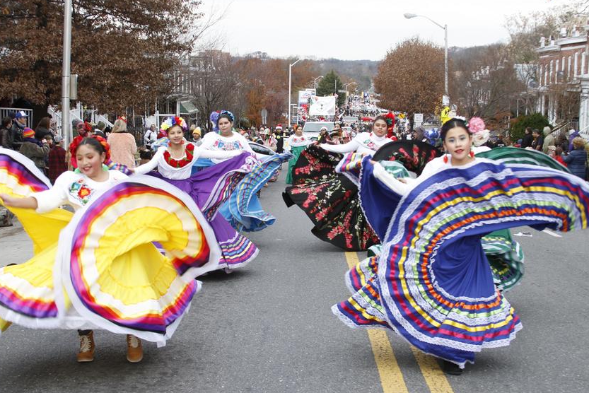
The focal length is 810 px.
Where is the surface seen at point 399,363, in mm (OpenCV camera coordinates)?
(755, 1207, 5844)

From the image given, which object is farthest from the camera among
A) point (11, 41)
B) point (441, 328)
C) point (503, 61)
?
point (503, 61)

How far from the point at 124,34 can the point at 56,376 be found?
22659mm

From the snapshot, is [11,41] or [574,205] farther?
[11,41]

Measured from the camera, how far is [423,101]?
63.0 meters

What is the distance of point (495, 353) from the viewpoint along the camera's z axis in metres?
6.11

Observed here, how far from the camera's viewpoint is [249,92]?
190ft

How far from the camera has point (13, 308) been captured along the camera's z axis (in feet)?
16.7

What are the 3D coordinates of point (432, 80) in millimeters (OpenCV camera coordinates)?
(10692, -9022, 62722)

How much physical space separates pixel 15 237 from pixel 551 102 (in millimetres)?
43618

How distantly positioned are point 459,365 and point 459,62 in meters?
52.7

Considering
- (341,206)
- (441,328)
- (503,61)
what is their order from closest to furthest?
(441,328) → (341,206) → (503,61)

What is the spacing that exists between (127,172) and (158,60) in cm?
2179

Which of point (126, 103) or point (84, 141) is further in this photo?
point (126, 103)

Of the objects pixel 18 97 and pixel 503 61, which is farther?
pixel 503 61

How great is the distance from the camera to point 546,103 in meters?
59.4

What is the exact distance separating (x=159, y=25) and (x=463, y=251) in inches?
941

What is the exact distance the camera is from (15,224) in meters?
15.1

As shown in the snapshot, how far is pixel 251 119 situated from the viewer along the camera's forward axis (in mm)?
60763

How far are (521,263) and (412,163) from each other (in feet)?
6.11

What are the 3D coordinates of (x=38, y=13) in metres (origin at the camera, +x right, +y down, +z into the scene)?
(-8.34, -5.98, 26.21)

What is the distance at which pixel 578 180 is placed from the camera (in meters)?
5.57

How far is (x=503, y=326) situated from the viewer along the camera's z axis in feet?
17.9
